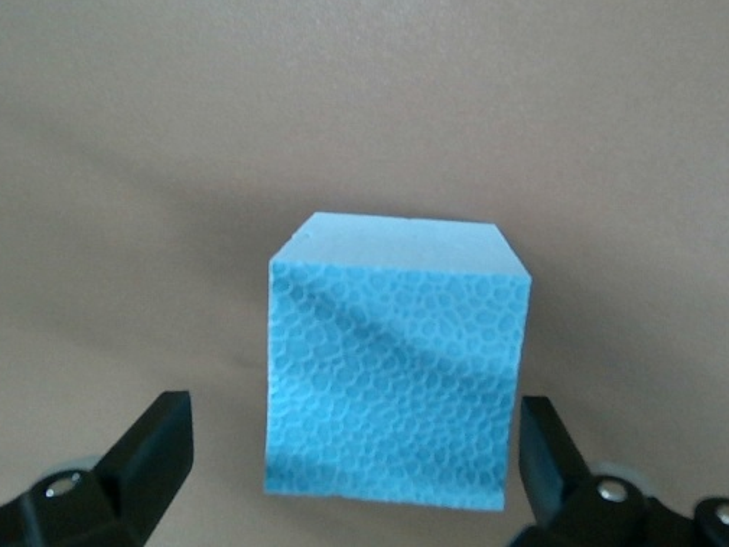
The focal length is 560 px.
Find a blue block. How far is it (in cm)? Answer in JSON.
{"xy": [399, 315], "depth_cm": 12.8}
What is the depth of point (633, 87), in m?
0.176
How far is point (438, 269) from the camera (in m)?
0.128
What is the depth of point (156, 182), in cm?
18.6
